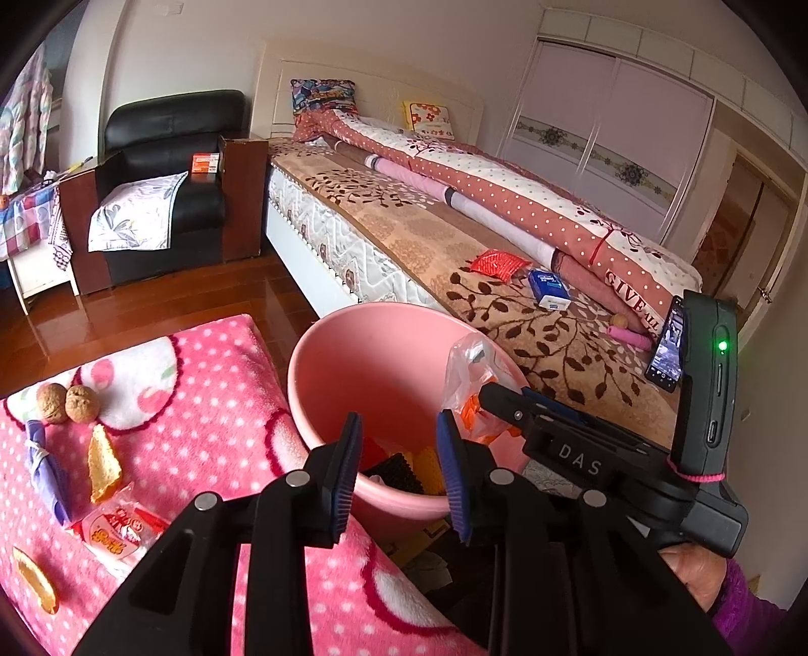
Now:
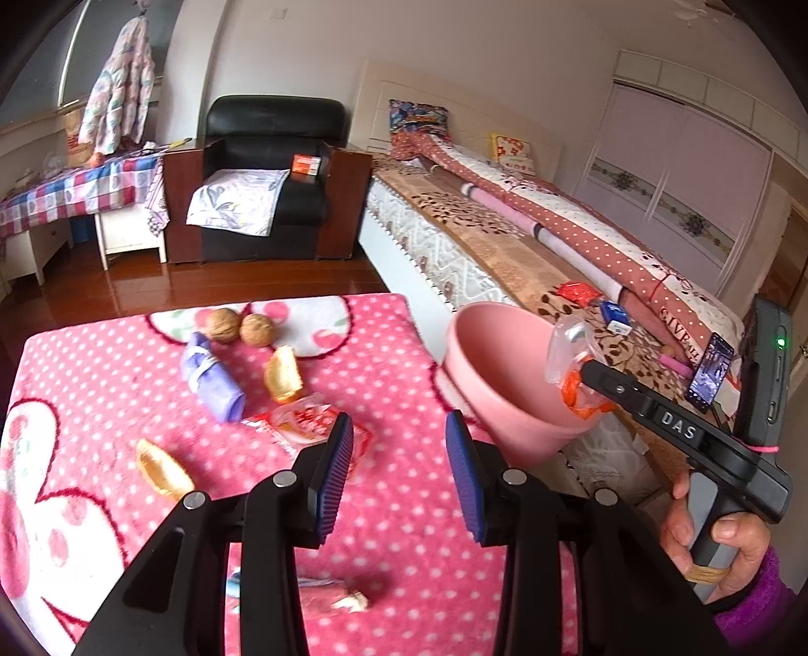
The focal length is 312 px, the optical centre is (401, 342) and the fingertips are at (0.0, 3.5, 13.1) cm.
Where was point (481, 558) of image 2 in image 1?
out of view
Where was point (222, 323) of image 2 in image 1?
[48, 405]
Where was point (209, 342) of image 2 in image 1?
[44, 428]
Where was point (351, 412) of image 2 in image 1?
[174, 501]
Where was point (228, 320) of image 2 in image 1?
[52, 400]
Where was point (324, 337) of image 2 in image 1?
[149, 398]
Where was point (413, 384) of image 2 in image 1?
[246, 451]
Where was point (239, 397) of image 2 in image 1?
[57, 503]
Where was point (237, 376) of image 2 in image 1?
[70, 465]
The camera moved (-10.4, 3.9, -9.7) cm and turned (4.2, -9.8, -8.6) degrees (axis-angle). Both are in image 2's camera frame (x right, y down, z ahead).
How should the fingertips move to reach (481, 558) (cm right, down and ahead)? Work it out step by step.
Match in image 1: out of view, so can't triangulate
Depth by eye ≈ 18.8 cm
Right of the camera ≈ 6.0 cm
Down from the camera ≈ 16.3 cm
Offset = (right, down, depth) - fingertips = (6.0, 16.3, 18.8) - (0.0, 3.5, 13.1) = (6.0, 12.8, 5.7) cm
Would the fingertips close on that exact spot? no
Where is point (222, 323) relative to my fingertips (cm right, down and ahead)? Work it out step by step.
Match in image 1: (48, 405)
Lens distortion: too large to triangulate
Depth by eye ≈ 26.7 cm
Right of the camera ≈ -17.4 cm
Down from the camera ≈ -1.9 cm
Offset = (right, down, depth) - fingertips = (-17.4, -1.9, 26.7) - (0.0, 3.5, 13.1) = (-17.4, -5.4, 13.6) cm
Would the fingertips close on that exact spot? no
